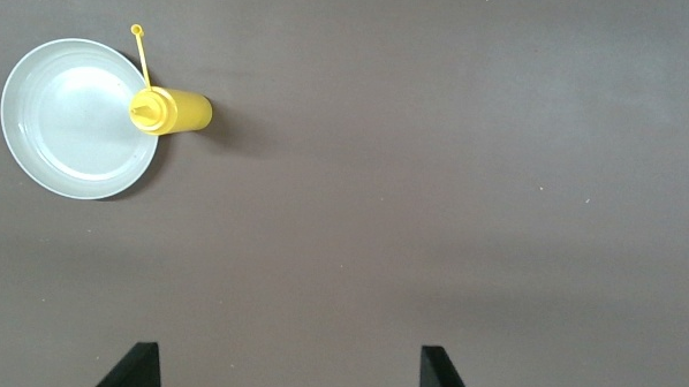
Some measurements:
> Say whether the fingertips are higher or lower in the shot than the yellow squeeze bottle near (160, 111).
In the shot, the fingertips appear lower than the yellow squeeze bottle near (160, 111).
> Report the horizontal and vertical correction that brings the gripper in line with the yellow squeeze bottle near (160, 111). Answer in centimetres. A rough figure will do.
Slide 14 centimetres to the left and 11 centimetres up.
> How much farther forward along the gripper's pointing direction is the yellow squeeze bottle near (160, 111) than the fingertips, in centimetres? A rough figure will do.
About 27 centimetres.
